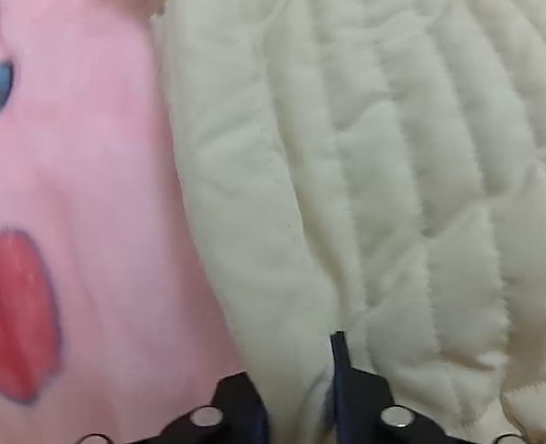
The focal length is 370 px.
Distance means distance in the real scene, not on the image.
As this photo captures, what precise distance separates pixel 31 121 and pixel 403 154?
19.5cm

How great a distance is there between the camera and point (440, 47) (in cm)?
12.5

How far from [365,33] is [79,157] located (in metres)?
0.144

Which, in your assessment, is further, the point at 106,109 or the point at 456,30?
the point at 106,109

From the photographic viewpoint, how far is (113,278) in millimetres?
157

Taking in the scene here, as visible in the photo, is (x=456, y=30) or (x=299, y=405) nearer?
(x=299, y=405)

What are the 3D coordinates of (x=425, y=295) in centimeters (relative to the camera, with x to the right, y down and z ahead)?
(4.8, 2.3, 11.0)

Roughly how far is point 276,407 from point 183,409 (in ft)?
0.255

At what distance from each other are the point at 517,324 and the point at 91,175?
190mm

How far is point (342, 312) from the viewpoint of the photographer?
0.371 ft

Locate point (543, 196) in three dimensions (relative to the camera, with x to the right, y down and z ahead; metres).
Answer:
(0.092, -0.011, 0.104)

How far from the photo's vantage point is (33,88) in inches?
7.15

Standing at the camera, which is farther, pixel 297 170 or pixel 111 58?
pixel 111 58

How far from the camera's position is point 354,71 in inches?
5.03

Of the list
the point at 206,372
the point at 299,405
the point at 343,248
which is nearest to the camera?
the point at 299,405

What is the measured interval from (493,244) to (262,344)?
0.262 ft

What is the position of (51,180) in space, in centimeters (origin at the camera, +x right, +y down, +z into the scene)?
(-11.5, -2.4, 16.8)

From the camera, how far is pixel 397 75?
0.410 ft

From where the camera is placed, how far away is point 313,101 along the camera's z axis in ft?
0.417

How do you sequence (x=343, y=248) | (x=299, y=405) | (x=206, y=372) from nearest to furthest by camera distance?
(x=299, y=405) → (x=343, y=248) → (x=206, y=372)

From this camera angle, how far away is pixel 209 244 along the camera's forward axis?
100 mm

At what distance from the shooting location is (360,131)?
124mm

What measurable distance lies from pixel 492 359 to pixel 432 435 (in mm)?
57
